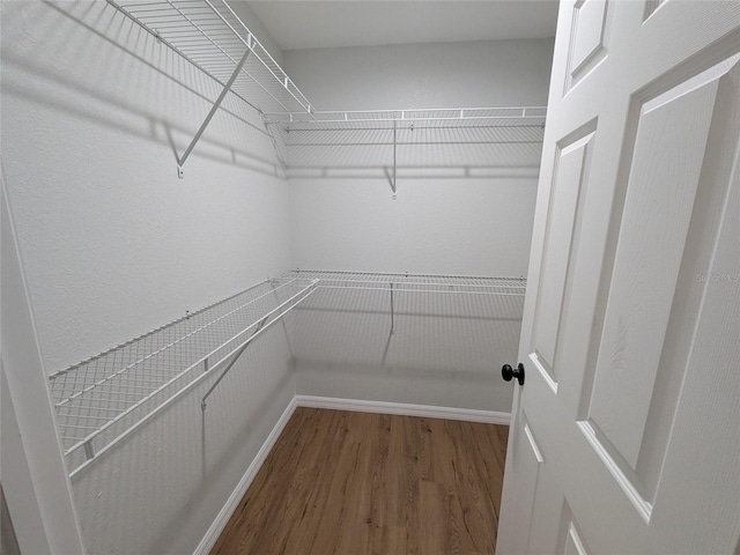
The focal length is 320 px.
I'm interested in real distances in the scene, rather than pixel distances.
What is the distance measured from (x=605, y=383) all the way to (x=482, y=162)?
66.7 inches

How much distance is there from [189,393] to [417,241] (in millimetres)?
1516

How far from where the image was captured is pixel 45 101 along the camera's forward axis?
0.73m

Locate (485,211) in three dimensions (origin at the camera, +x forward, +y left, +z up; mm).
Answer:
(2018, -735, 425)

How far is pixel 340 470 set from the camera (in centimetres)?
185

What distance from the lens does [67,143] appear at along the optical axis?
2.55ft

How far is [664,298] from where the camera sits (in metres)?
0.44

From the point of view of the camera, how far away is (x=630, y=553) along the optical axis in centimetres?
48

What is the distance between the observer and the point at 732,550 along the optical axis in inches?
12.8

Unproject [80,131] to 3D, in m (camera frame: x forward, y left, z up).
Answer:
(0.81, 0.74, 0.37)

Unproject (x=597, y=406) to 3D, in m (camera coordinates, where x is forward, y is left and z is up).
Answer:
(0.59, -0.43, -0.24)

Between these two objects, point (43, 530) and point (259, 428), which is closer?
point (43, 530)

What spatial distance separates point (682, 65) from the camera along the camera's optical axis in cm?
43

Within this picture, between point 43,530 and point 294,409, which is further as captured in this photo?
point 294,409

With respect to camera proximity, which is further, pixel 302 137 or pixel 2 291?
pixel 302 137

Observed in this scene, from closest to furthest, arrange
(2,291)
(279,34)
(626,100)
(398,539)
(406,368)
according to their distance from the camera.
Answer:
(2,291) < (626,100) < (398,539) < (279,34) < (406,368)

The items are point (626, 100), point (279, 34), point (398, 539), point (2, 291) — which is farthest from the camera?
point (279, 34)

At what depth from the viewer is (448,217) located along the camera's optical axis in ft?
6.75

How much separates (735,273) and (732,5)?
0.30m

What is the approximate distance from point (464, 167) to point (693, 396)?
1827 mm

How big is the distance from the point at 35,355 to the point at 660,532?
2.67ft

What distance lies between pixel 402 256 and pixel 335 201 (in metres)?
0.58

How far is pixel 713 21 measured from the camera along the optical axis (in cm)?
38
